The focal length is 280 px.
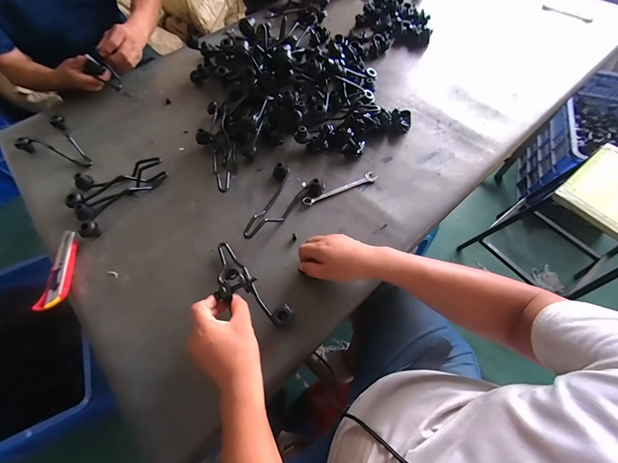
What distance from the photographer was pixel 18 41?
77.0 centimetres

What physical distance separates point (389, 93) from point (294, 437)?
35.31 inches

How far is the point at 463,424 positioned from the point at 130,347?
0.474 m

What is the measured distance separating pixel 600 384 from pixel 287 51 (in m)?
0.654

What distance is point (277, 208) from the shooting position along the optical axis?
57.7 centimetres

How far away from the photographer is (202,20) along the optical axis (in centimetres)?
155.4

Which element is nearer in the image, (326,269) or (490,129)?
(326,269)

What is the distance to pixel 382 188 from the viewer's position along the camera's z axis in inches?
23.38

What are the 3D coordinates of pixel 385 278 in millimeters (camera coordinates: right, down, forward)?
(117, 72, 421)

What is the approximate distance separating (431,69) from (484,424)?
1.840m

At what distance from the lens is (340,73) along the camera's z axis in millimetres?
679

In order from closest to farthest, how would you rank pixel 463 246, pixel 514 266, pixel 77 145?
pixel 77 145 < pixel 514 266 < pixel 463 246

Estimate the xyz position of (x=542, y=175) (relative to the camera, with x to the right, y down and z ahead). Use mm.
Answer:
(1128, -272, 1338)

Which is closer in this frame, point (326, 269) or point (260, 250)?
point (326, 269)

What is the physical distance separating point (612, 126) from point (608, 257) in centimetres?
89.6

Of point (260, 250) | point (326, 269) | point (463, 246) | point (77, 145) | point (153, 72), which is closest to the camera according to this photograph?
point (326, 269)

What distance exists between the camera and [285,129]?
0.683 metres

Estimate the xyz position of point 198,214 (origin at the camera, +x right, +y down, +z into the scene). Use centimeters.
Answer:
(-22.8, -3.6, 57.0)

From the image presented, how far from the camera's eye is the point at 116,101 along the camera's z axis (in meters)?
0.774

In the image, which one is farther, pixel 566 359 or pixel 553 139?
pixel 553 139

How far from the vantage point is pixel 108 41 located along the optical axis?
670mm

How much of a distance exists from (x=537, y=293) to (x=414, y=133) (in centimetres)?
42.9

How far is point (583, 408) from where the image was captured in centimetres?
22.5
